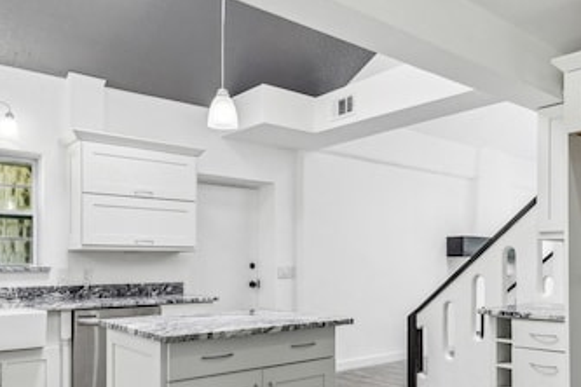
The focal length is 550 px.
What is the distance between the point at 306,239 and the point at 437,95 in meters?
2.35

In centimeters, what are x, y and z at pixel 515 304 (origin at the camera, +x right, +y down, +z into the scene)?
(154, 76, 368)

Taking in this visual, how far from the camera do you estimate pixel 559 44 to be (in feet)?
11.1

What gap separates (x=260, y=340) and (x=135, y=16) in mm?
2726

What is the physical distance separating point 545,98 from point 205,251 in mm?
3376

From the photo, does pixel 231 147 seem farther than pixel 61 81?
Yes

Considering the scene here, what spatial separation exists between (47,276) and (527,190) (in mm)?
7225

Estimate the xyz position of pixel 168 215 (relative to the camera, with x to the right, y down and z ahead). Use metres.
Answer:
(-1.03, 0.20, 4.70)

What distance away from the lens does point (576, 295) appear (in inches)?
111

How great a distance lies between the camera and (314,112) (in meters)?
5.24

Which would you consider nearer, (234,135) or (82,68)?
(82,68)

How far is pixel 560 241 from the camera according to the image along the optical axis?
11.4ft

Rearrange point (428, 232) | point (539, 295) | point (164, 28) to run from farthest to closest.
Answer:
point (428, 232) > point (164, 28) > point (539, 295)

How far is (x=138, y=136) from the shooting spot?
4.92 m

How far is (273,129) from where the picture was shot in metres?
5.15

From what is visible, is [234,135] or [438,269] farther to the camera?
[438,269]

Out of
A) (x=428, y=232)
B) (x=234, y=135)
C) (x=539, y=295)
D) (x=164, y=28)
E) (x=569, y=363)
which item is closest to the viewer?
(x=569, y=363)

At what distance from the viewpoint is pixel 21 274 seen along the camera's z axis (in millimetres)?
4196

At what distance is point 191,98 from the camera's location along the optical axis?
5.17m

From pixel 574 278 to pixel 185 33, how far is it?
128 inches

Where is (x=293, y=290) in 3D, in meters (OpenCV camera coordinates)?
(0.04, 1.04, 5.78)

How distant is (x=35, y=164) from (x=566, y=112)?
378 centimetres

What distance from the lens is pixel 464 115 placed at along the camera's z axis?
6.94 m
